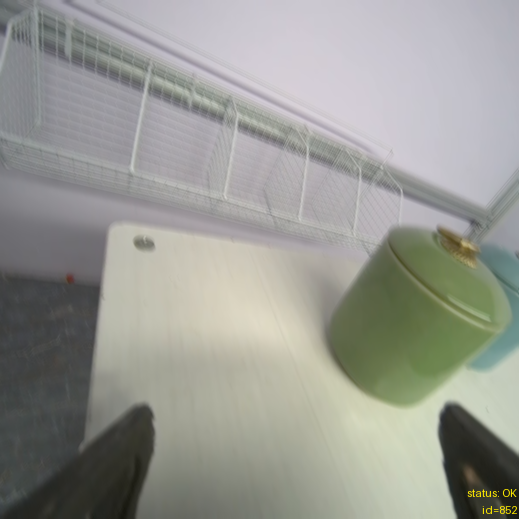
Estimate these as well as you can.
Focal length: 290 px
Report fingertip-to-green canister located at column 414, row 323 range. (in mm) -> 84
